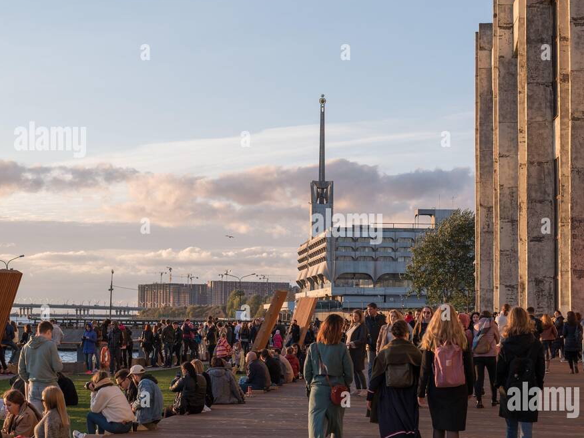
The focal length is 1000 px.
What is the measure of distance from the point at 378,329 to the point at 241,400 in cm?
353

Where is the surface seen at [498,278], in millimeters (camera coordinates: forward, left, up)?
(56165, -11773, -3393)

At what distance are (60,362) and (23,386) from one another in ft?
5.09

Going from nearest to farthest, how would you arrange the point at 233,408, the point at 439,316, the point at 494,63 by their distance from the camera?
the point at 439,316
the point at 233,408
the point at 494,63

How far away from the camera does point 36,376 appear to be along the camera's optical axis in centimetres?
1621

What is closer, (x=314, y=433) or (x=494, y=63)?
(x=314, y=433)

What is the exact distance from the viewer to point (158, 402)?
1746 cm

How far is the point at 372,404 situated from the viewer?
1193cm

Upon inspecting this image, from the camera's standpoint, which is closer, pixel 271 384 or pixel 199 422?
pixel 199 422

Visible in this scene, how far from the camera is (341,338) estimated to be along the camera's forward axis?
40.8ft

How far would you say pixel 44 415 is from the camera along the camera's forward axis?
12.7 metres

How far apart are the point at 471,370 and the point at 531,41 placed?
3919cm

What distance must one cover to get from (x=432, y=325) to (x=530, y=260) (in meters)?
36.5

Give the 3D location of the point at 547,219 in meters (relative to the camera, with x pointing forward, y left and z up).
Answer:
(46.69, -12.10, -0.01)

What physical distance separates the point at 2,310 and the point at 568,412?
1198 cm

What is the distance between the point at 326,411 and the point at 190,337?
32068 millimetres

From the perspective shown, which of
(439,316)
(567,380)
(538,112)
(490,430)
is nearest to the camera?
(439,316)

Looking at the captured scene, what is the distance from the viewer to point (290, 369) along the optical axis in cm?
3041

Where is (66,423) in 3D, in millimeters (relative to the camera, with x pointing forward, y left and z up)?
(12560, 2820, -2562)

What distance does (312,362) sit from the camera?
1237 cm

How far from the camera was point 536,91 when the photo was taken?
47544mm

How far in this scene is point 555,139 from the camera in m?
46.5

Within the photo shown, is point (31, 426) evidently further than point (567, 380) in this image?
No
